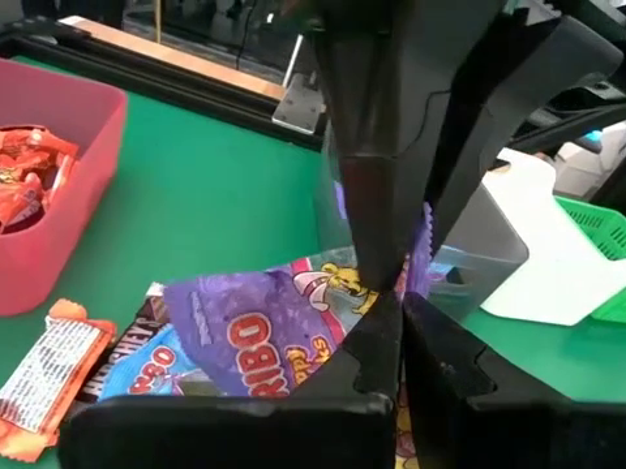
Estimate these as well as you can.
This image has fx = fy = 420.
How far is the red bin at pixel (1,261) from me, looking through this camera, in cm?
21cm
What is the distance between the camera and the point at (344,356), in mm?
69mm
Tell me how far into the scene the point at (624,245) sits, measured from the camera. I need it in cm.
47cm
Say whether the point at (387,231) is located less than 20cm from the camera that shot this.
Yes
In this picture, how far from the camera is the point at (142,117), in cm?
45cm
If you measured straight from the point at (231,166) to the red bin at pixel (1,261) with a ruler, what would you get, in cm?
24cm
